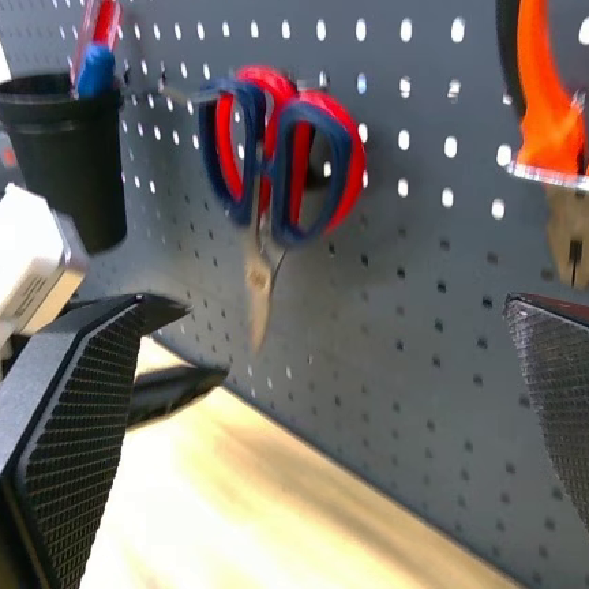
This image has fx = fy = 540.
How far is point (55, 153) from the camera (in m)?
0.318
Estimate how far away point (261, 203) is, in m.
0.280
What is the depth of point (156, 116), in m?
0.369
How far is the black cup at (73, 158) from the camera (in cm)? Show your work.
True size ≈ 6.3 cm
Edges: (23, 177), (119, 143)
Size in the image = √((119 − 23)² + (177 − 143)²) = 102 px
Depth = focal length × true size ÷ size in the image = 540 × 6.3 ÷ 102 = 33.4 cm
